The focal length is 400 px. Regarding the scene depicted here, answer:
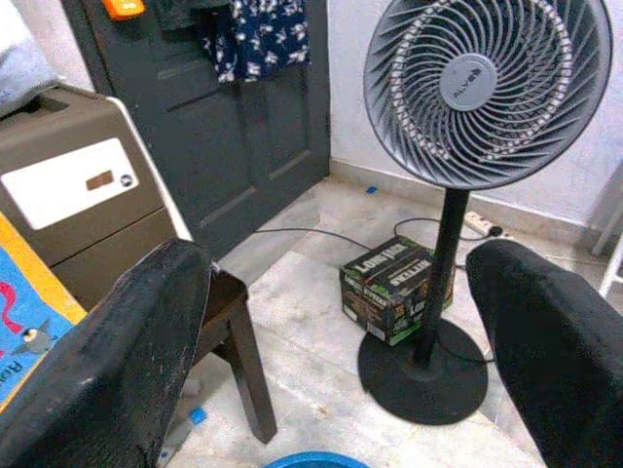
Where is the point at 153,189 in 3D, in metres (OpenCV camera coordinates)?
(-0.160, -0.042, 0.402)

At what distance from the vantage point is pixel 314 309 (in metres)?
1.056

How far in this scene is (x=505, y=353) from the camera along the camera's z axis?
8.6 cm

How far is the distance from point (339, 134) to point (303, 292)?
2.147ft

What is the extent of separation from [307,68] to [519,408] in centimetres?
133.5

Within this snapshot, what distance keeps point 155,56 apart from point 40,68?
1.689 ft

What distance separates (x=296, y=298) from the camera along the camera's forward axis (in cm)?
108.8

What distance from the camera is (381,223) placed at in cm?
132.0

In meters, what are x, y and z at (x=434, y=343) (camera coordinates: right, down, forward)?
(0.287, 0.263, 0.927)

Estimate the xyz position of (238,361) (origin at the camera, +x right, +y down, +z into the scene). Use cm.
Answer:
(-11.7, 20.8, 63.5)

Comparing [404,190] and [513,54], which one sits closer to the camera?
[513,54]

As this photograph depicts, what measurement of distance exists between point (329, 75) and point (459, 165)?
1016 millimetres

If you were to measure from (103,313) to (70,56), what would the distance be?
86.1 centimetres

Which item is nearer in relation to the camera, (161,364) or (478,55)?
(161,364)

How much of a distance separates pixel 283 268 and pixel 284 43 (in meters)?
0.630

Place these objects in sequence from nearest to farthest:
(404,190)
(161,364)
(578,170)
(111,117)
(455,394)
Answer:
(161,364)
(111,117)
(455,394)
(578,170)
(404,190)

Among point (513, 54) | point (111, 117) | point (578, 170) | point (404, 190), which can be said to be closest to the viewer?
point (111, 117)

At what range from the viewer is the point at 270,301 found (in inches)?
42.86

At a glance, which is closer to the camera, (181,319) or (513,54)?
(181,319)

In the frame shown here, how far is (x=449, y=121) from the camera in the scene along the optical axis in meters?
0.480

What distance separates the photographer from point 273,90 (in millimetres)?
1201

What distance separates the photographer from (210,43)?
0.961m

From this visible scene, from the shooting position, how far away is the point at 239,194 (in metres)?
1.222
